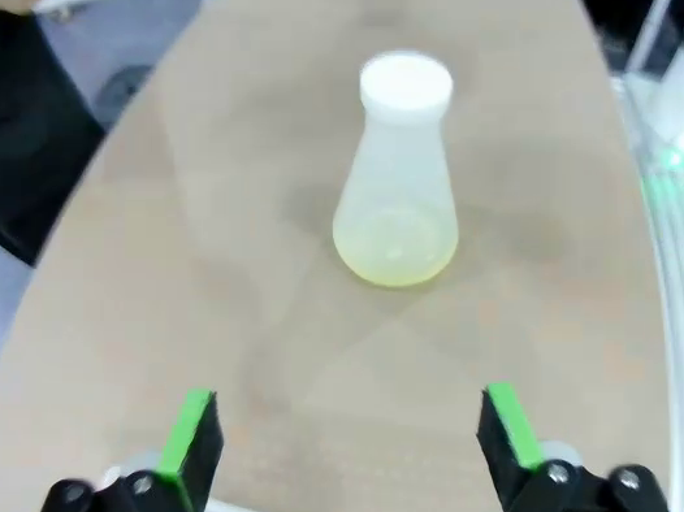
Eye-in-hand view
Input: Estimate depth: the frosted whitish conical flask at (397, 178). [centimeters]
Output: The frosted whitish conical flask at (397, 178) sits 29.1 cm from the camera.
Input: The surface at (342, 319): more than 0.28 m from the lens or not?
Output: Yes.
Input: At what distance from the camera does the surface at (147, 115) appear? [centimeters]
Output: From the viewpoint of this photo, the surface at (147, 115) is 51.3 cm away.
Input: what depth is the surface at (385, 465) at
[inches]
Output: The distance from the camera to the surface at (385, 465) is 11.9 in.
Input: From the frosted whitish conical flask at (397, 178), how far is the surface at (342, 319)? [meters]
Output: As the crow flies, the frosted whitish conical flask at (397, 178) to the surface at (342, 319) is 0.125 m.
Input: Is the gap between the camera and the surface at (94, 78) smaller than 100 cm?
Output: No.
